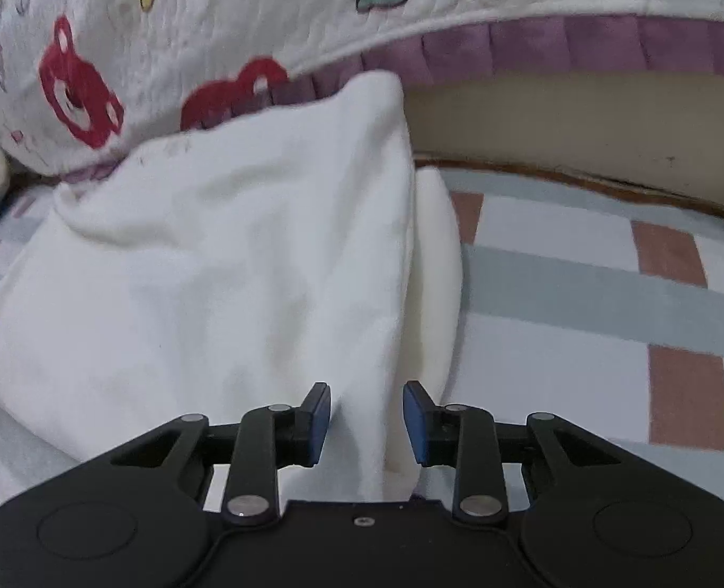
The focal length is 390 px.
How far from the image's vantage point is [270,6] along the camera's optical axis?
295 mm

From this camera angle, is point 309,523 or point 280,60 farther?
point 280,60

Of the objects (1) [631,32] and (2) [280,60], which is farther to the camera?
(2) [280,60]

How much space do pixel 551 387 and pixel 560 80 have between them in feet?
0.775

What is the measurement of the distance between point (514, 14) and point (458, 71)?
0.070m

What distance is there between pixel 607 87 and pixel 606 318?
0.186m

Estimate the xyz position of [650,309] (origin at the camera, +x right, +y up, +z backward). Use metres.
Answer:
(0.205, -0.010, -0.228)

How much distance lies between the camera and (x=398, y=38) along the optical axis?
0.285 metres

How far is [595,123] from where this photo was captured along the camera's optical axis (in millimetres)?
275

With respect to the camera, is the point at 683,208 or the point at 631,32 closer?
the point at 631,32

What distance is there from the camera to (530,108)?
11.46 inches

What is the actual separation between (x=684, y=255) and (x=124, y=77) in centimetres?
66.8

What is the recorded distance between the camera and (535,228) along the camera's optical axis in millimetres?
296

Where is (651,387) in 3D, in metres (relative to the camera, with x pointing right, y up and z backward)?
(0.181, -0.057, -0.196)

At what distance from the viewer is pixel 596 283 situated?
25.2cm

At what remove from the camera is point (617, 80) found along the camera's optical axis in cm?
23.2

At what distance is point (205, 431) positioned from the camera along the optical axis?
0.269 feet
